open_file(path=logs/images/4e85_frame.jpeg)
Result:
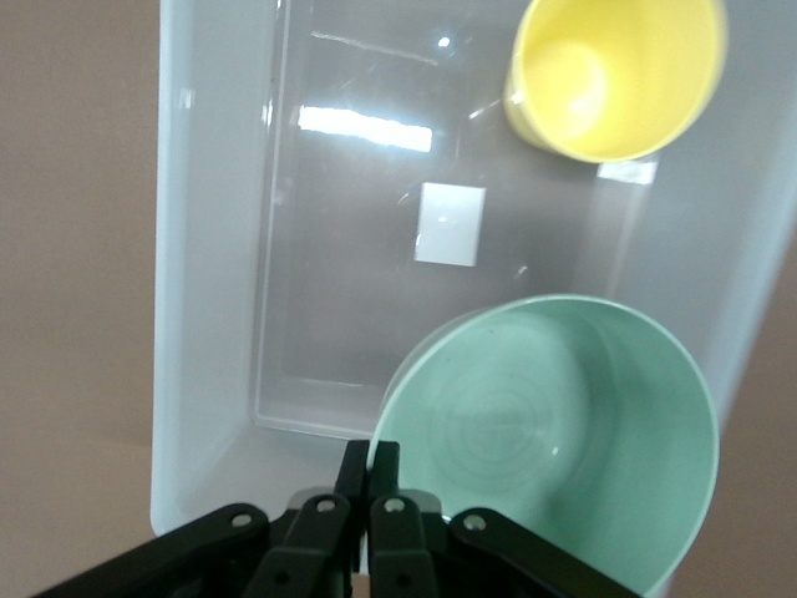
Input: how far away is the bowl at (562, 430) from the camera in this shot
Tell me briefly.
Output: About 7.7in.
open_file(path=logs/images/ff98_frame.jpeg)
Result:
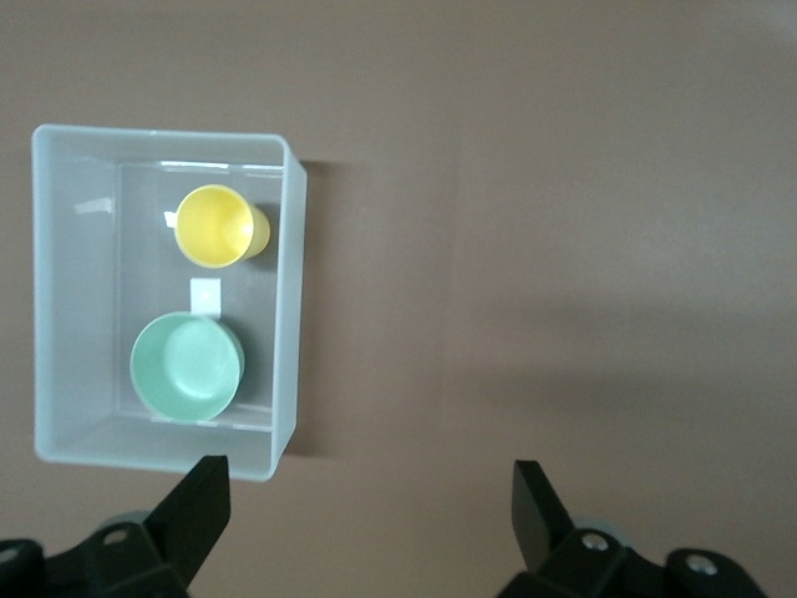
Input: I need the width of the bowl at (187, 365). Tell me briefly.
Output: Around 4.7in across.
